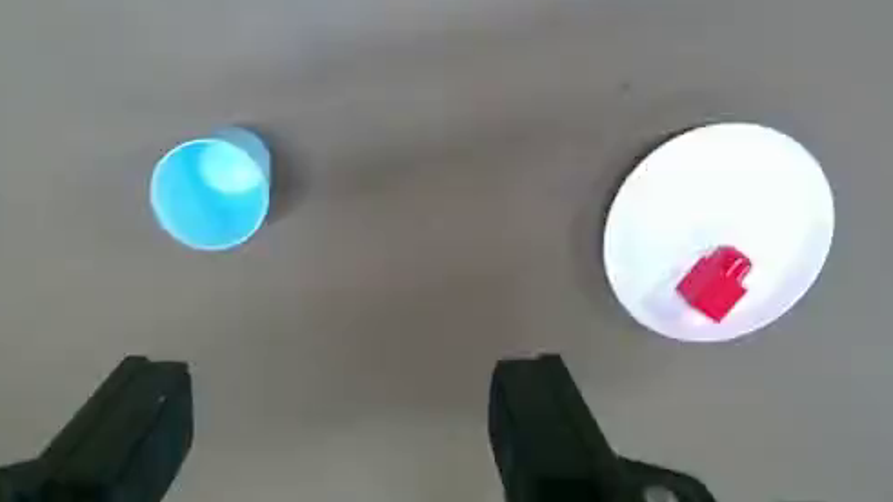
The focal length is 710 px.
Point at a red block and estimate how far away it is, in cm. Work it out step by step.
Location: (715, 281)
Edge pixels: (694, 308), (742, 252)
Span in pixels = √((742 - 694)² + (308 - 252)²) = 74 px
Physical span ≈ 5.8 cm
Depth = focal length × physical span / span in pixels = 710 × 5.8 / 74 = 55.6 cm
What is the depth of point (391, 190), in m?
0.550
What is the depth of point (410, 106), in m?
0.533
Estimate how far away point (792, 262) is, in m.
0.565
